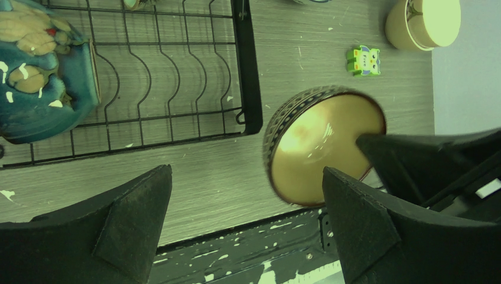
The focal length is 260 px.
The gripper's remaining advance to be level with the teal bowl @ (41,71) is 7.5 cm.
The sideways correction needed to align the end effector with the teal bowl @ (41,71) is 14.9 cm left.
